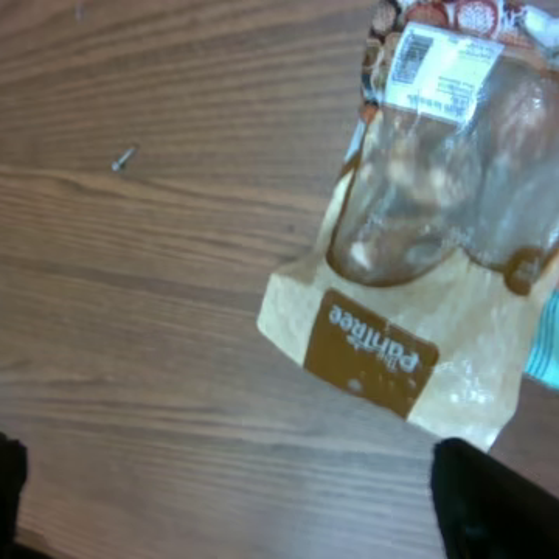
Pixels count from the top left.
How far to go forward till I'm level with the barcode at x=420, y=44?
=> Roughly 201 millimetres
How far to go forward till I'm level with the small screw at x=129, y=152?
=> Roughly 284 millimetres
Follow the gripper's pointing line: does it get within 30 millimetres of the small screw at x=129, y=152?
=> No
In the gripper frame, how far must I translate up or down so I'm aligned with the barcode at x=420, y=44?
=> 73 millimetres up
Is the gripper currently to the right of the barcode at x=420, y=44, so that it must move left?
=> No
